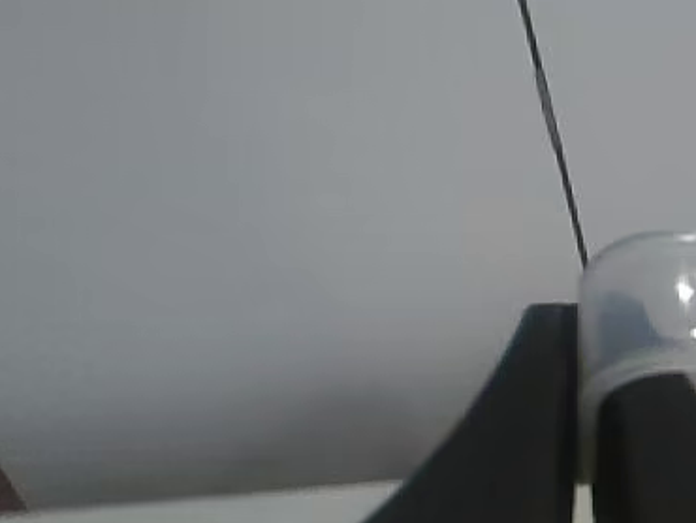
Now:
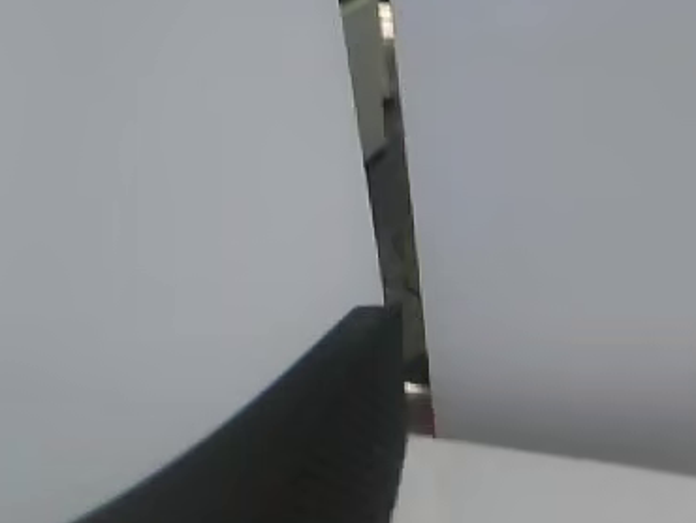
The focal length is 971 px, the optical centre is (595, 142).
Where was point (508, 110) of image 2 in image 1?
out of view
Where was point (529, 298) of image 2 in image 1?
[36, 269]
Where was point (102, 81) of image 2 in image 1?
out of view
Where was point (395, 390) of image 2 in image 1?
on the gripper
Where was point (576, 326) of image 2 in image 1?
[115, 292]
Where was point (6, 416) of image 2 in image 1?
out of view
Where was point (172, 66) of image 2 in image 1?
out of view
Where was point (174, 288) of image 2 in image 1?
out of view
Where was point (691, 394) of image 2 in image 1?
[298, 342]
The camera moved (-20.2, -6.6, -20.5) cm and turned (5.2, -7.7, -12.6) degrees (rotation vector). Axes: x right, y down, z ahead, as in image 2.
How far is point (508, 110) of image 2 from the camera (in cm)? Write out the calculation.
Same point in image 1: out of view, so can't triangulate
Depth ≈ 74.0 cm
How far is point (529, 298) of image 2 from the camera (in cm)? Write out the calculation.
Same point in image 1: (36, 269)
Lens distortion: small
Corrected for the turn = (36, 269) rotated by (-5.2, 7.7, 12.6) degrees = (170, 243)
Shift in x = 170 - 529 = -359 px
Pixels from centre = 170 - 595 = -425 px
Depth = (focal length × move right - pixels from centre × move ahead) / shift = (971 × (-20.2) - (-425) × (-20.5)) / (-359) = (-19614.2 - 8712.5) / (-359) = -28326.7 / (-359) = 78.9 cm
